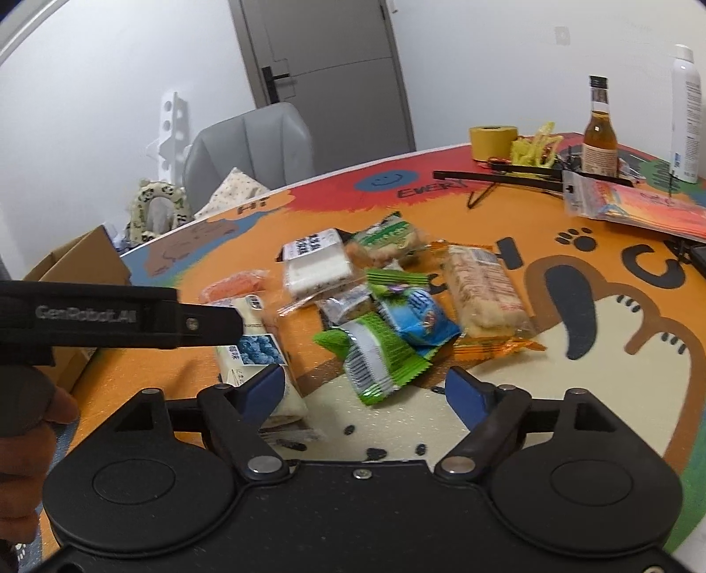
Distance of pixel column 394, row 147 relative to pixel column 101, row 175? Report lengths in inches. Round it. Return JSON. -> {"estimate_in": 76}
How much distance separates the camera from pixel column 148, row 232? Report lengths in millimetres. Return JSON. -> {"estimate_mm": 1545}
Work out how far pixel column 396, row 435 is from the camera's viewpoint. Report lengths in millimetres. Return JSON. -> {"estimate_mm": 152}
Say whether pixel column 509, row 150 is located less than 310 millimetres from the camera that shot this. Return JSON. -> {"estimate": false}
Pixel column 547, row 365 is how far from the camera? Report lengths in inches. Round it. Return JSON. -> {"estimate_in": 6}
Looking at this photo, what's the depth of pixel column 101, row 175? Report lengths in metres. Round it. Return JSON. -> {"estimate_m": 1.53}
